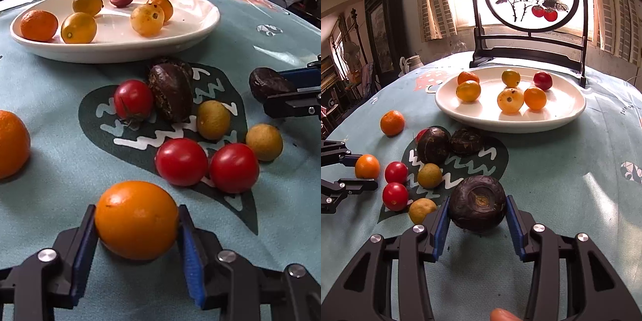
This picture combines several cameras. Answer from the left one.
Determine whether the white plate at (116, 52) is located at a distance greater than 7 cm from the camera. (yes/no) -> Yes
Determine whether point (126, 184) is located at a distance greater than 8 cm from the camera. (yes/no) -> Yes
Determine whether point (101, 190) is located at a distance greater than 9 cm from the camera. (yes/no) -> Yes
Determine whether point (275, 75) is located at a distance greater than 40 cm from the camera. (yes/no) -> No
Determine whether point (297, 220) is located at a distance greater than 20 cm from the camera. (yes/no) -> No
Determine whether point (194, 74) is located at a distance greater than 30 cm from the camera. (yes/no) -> No
